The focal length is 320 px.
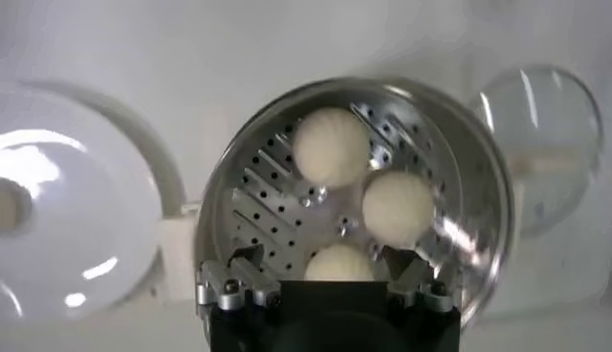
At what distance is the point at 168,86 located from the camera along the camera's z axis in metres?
0.421

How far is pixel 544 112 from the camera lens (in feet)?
1.676

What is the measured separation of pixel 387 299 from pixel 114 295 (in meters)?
0.464

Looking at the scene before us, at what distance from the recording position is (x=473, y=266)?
1.115ft

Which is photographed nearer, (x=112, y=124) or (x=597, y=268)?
(x=112, y=124)

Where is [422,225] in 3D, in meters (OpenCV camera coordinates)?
(0.121, 0.049, 0.341)

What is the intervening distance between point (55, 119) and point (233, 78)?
0.231 m

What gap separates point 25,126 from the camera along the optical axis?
402 mm

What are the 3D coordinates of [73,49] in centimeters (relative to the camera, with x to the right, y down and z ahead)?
(-29.6, -16.3, 39.4)

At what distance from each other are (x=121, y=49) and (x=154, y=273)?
0.319 m

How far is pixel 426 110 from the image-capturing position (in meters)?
0.289

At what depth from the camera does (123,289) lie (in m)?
0.464

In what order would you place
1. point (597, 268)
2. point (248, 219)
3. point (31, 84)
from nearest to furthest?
1. point (248, 219)
2. point (31, 84)
3. point (597, 268)

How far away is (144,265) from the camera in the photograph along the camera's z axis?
0.456m

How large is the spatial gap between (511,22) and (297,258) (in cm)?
46.4

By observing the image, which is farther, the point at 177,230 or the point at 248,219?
the point at 248,219

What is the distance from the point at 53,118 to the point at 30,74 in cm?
5.8

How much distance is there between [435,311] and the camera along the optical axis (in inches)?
5.81

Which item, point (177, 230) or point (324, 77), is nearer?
point (177, 230)

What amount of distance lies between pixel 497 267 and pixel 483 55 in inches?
12.73

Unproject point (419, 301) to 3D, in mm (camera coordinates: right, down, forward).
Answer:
(54, 60, 155)

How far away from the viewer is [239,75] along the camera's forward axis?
1.415ft

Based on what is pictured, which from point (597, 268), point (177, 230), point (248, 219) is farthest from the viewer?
point (597, 268)
